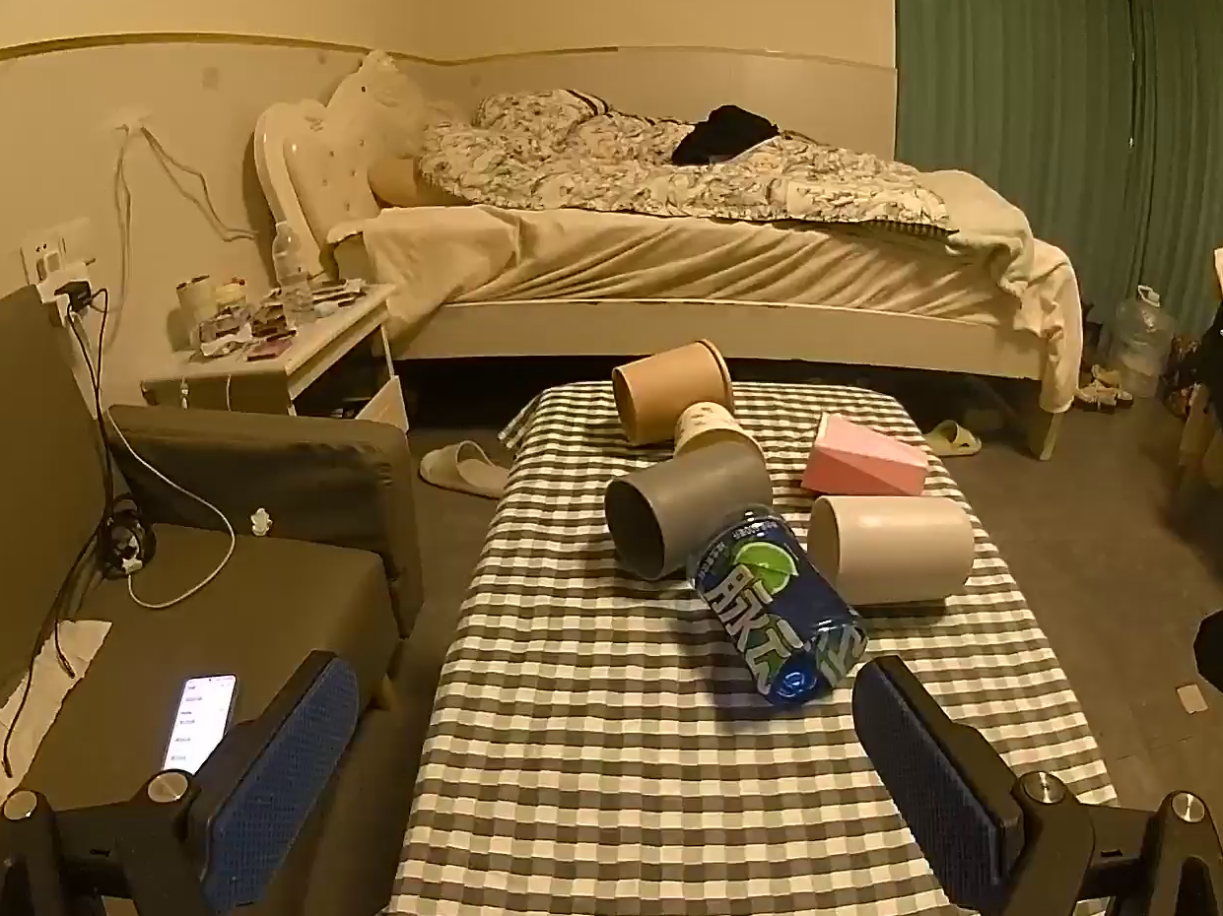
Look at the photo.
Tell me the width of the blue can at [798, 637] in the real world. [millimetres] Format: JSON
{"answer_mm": 59}

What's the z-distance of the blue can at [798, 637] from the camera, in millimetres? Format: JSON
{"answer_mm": 280}

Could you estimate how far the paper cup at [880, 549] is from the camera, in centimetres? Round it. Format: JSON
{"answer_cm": 34}

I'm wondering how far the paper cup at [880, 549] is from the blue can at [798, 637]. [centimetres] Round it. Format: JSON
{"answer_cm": 10}

